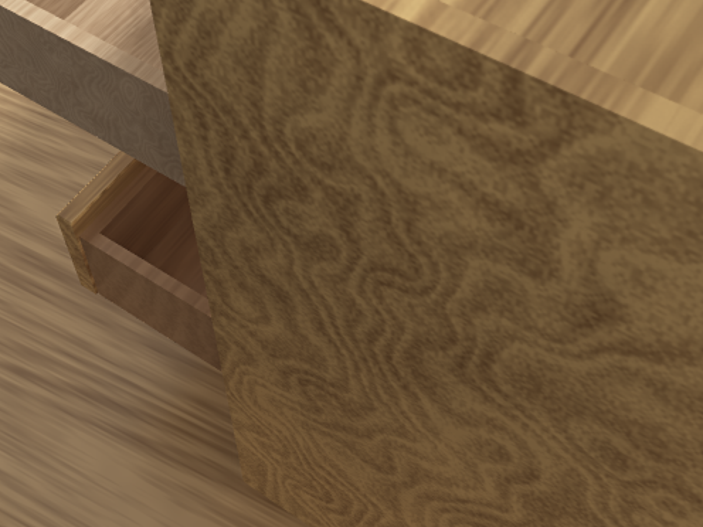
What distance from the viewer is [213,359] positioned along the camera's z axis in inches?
23.74

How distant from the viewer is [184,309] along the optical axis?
0.573 metres

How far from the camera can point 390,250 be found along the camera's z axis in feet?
1.203

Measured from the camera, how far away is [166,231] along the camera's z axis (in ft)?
2.153

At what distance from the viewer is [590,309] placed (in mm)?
326

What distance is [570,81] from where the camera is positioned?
26.5 centimetres

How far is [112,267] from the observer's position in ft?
1.937
